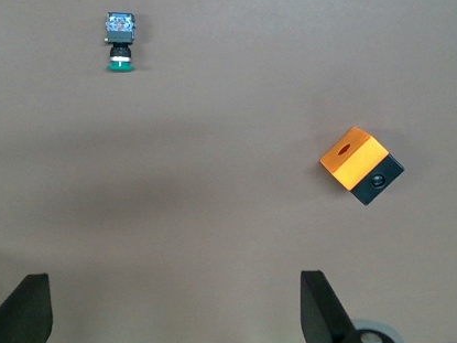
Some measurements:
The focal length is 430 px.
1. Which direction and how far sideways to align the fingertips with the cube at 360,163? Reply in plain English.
From here, 21.7 cm to the right.
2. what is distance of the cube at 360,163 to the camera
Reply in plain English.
Roughly 55.1 cm from the viewpoint.
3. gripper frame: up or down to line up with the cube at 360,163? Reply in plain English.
Move down.
